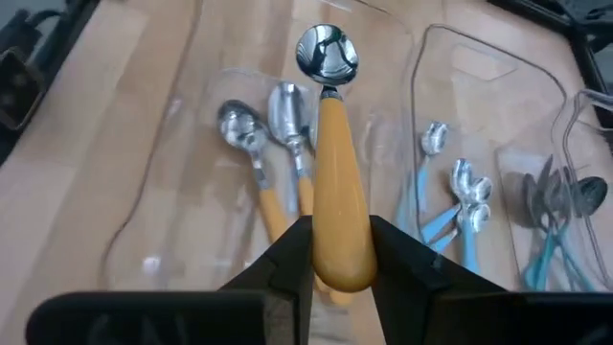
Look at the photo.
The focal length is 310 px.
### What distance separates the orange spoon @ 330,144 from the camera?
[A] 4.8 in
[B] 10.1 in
[A]

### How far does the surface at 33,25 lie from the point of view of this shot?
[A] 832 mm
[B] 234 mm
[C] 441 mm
[B]

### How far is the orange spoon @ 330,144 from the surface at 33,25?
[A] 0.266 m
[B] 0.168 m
[A]

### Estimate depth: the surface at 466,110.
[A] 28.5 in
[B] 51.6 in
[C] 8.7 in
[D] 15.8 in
[D]

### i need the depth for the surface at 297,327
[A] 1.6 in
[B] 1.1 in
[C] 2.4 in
[C]

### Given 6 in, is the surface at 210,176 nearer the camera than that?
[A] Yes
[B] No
[B]

